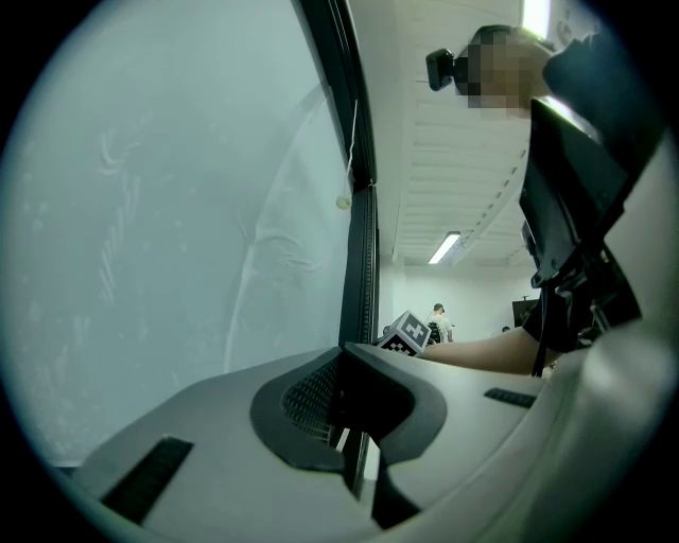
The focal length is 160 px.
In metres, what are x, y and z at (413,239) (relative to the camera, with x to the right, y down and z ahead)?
(1.396, -0.619, 2.899)

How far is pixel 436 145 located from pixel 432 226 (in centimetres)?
146.8

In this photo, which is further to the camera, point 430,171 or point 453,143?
point 430,171

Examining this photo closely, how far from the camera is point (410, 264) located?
3.431 m

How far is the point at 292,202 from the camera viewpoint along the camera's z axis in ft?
0.691

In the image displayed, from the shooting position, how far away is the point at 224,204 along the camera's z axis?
109mm

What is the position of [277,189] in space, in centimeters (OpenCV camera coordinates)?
(-7.7, -10.0, 17.6)

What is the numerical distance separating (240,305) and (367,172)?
68.8cm

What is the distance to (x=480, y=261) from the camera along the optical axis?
3.160 meters

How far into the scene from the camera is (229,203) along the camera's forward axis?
11.3 centimetres

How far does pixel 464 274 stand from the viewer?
3199mm

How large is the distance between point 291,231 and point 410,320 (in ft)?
0.877

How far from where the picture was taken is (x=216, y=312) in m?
0.105

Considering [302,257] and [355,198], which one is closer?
[302,257]

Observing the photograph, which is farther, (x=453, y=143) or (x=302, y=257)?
(x=453, y=143)

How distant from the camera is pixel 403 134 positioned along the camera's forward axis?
1.175 m

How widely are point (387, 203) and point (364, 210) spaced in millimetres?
1703
